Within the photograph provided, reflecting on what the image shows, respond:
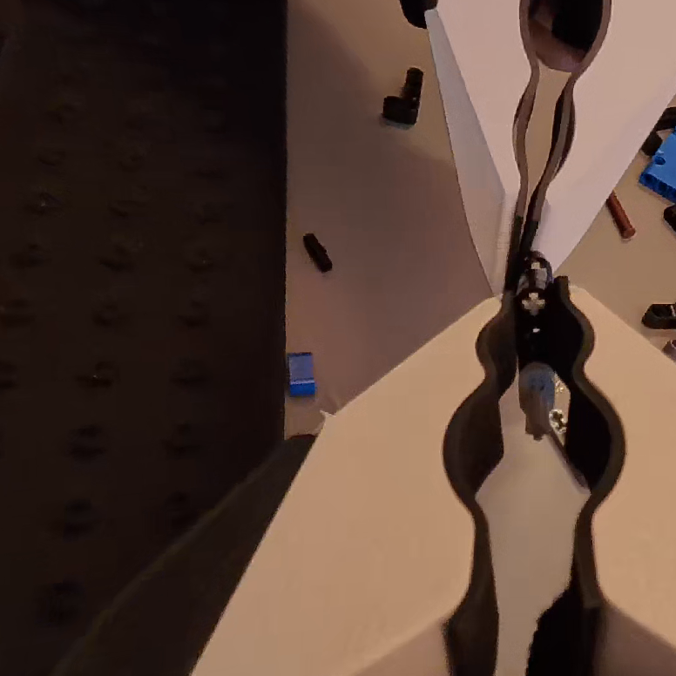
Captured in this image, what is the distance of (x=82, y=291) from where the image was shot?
244 mm

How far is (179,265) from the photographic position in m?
0.252

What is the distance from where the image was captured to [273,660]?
2.71 inches

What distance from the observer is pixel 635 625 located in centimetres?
6.3

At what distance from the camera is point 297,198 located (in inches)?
11.70

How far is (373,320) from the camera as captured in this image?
0.265 meters

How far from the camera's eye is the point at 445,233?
291 millimetres

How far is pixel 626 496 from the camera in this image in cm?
7.7

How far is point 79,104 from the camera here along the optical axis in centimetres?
29.0
